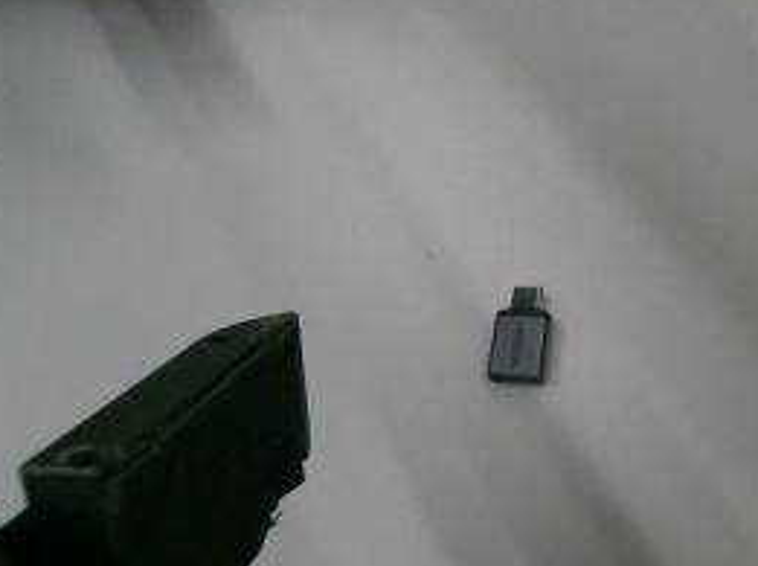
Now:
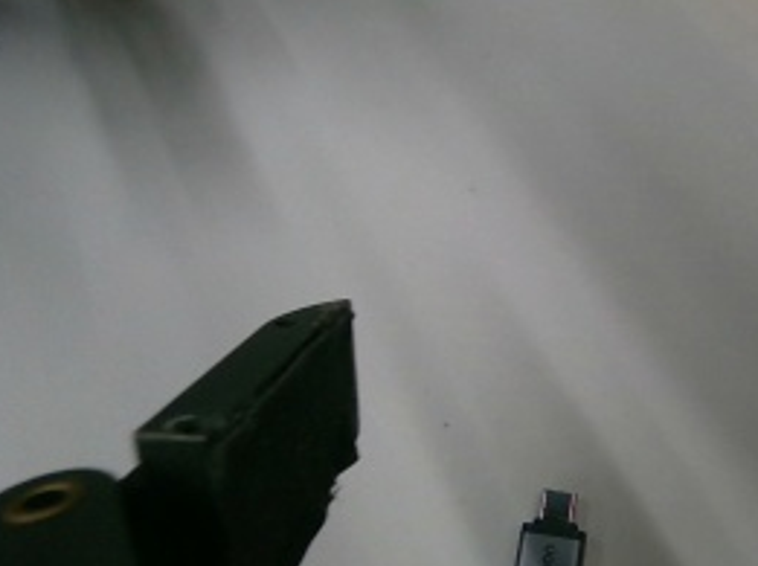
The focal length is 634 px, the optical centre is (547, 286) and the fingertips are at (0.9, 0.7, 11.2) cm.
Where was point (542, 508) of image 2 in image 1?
[510, 302]
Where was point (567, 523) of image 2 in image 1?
[534, 308]
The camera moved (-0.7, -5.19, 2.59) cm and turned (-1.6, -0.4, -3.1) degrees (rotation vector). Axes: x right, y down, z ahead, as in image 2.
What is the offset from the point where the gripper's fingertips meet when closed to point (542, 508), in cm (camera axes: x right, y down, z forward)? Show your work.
In image 1: (510, 302)
Lens distortion: small
With the camera's turn undone = (510, 302) rotated by (1.6, 0.4, 3.1) degrees = (514, 282)
Parallax in y = 282 - 508 = -226 px
Pixels from centre = 282 - 286 = -4 px
Depth = (focal length · move down - pixels from centre · move ahead) / parallax = (634 · (-5.19) - (-4) · 2.59) / (-226) = (-3290.46 - (-10.36)) / (-226) = -3280.1 / (-226) = 14.5 cm
Right of the camera = (x - centre x) · depth / focal length = (542 - 547) · 14.5 / 634 = -0.1 cm
Down from the camera = (y - centre y) · depth / focal length = (508 - 286) · 14.5 / 634 = 5.1 cm
Offset = (right, down, depth) - fingertips = (-0.1, 5.1, 14.5) - (0.9, 0.7, 11.2) = (-1.0, 4.4, 3.3) cm
Would closing now pinch that exact spot? no
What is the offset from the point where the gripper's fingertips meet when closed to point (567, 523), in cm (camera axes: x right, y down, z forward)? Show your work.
In image 1: (534, 308)
Lens distortion: small
With the camera's turn undone = (534, 308) rotated by (1.6, 0.4, 3.1) degrees = (538, 290)
Parallax in y = 290 - 523 = -233 px
Pixels from centre = 290 - 286 = 4 px
Depth = (focal length · move down - pixels from centre · move ahead) / parallax = (634 · (-5.19) - 4 · 2.59) / (-233) = (-3290.46 - 10.36) / (-233) = -3300.82 / (-233) = 14.2 cm
Right of the camera = (x - centre x) · depth / focal length = (567 - 547) · 14.2 / 634 = 0.4 cm
Down from the camera = (y - centre y) · depth / focal length = (523 - 286) · 14.2 / 634 = 5.3 cm
Offset = (right, down, depth) - fingertips = (0.4, 5.3, 14.2) - (0.9, 0.7, 11.2) = (-0.5, 4.6, 3.0) cm
Would closing now pinch that exact spot? no
